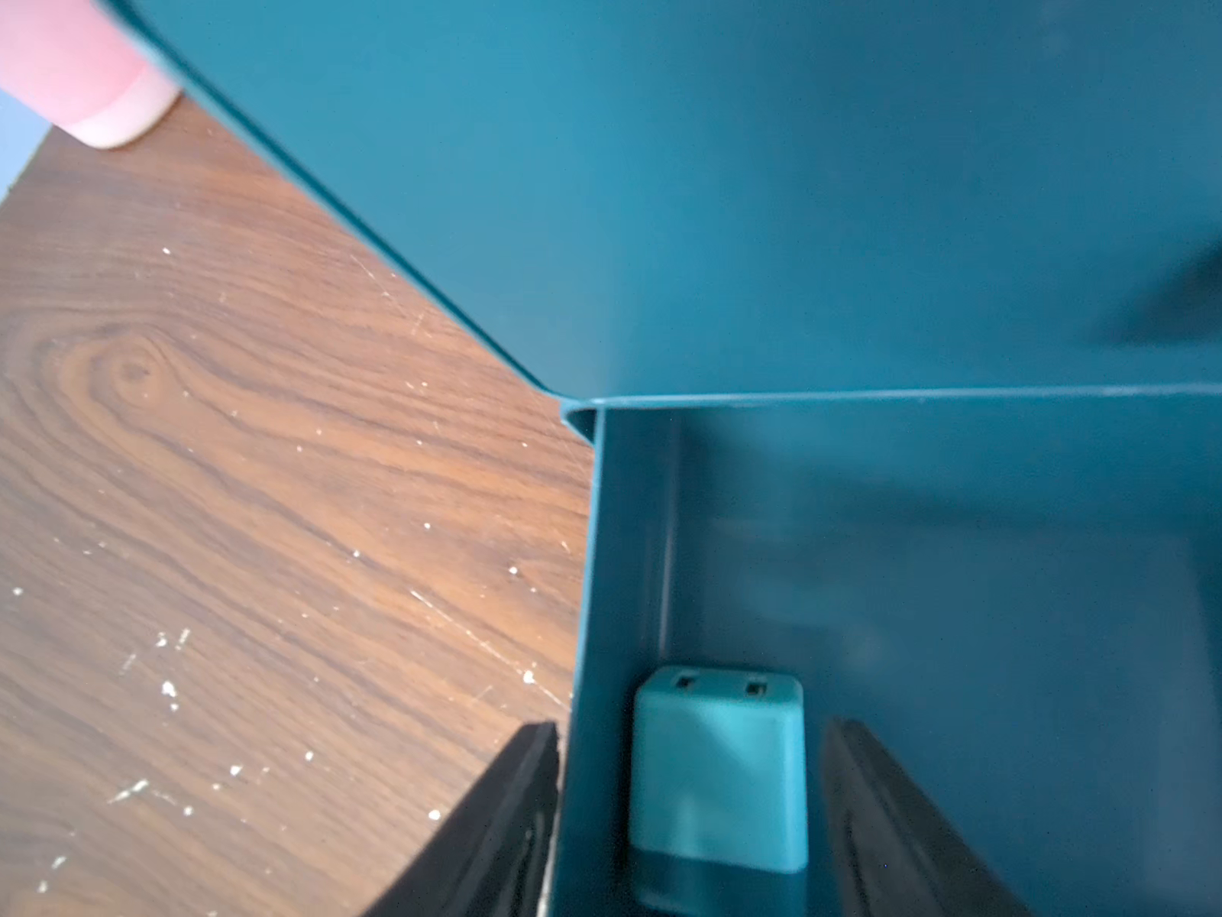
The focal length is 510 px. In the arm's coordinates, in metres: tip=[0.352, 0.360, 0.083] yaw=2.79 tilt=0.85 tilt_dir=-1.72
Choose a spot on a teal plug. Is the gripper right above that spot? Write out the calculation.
Teal plug: pixel (716, 782)
Spot straight below the gripper: (709, 740)
Error right in the picture ≈ 0.002 m
Error up in the picture ≈ -0.008 m
Picture right, in the arm's axes = (cos(yaw), sin(yaw)) = (cos(2.79), sin(2.79)) = (-0.939, 0.344)
Picture up, in the arm's axes = (-sin(yaw), cos(yaw)) = (-0.344, -0.939)
Move = error right × picture right + error up × picture up = 0.002 × (-0.939, 0.344) + (-0.008) × (-0.344, -0.939) = (0.001, 0.008) m
New position = tip + move = (0.352, 0.360) + (0.001, 0.008) = (0.353, 0.368) m
Distance to move = √(0.001² + 0.008²) = 0.008 m
Lined up (within 0.02 m)? 0.008 < 0.02, so yes
